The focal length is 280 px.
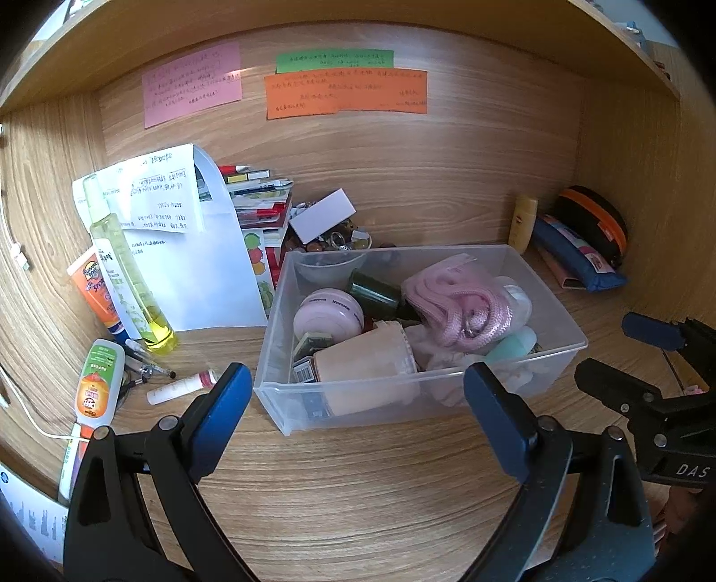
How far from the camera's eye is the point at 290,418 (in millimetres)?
183

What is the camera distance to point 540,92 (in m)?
0.279

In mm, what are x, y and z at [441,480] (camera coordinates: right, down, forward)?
(62, 142, 163)

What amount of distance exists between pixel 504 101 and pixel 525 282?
278mm

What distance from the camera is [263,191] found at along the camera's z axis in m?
0.257

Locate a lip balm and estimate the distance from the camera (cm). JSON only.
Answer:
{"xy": [179, 387], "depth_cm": 21.5}

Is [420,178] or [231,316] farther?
[420,178]

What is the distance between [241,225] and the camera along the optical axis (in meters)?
0.246

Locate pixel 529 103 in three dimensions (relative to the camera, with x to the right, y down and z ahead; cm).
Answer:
(26.9, -29.3, 29.3)

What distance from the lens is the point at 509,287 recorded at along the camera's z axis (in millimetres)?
234

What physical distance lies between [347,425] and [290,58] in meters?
0.395

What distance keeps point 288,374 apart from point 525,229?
0.400 meters

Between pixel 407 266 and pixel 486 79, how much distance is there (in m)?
0.304

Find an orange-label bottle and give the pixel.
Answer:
[96, 380]

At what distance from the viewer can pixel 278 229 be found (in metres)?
0.268

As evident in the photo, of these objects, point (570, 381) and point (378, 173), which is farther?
point (378, 173)

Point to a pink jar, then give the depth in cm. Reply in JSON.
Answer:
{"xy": [364, 364], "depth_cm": 18.3}

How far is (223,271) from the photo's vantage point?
0.253 m

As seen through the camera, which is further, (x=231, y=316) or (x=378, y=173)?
(x=378, y=173)

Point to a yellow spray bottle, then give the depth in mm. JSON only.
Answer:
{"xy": [129, 277], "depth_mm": 208}

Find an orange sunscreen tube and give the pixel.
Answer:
(96, 291)

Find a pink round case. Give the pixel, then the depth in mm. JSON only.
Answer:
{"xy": [329, 311], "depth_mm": 221}

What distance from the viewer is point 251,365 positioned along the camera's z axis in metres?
0.256
